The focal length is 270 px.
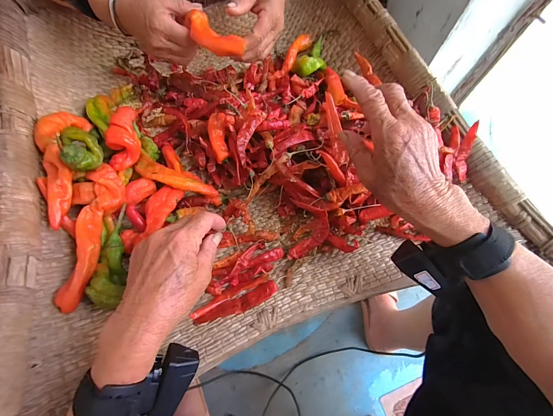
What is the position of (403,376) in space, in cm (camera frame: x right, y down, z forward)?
(30.5, 40.3, 65.7)

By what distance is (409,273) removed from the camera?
280mm

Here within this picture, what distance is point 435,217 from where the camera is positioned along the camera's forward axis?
242mm

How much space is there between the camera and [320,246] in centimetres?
37.4

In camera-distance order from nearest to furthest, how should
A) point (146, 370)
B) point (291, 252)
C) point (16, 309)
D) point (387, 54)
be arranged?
point (146, 370)
point (16, 309)
point (291, 252)
point (387, 54)

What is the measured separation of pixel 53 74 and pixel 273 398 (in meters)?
0.741

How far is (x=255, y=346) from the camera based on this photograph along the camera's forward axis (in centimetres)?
66.3

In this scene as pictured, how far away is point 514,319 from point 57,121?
54.0 cm

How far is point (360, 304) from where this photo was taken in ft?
2.339

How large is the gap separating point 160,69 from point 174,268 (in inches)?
17.70

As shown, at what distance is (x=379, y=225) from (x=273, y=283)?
179mm

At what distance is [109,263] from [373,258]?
0.325 meters

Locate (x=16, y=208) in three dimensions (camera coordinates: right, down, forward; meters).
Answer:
(-0.276, 0.001, 0.290)

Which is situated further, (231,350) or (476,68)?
(476,68)

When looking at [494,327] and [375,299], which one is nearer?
[494,327]

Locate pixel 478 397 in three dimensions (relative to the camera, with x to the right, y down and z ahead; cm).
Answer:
(21.8, 20.3, 29.4)

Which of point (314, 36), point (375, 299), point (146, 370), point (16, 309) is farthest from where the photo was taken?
point (375, 299)

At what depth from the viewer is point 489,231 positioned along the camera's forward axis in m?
0.237

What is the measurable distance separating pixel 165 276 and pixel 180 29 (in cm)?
31.6

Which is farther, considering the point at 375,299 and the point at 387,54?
the point at 375,299

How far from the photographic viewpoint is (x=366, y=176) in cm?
26.7

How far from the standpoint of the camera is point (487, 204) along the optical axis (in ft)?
1.291

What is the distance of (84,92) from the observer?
440mm
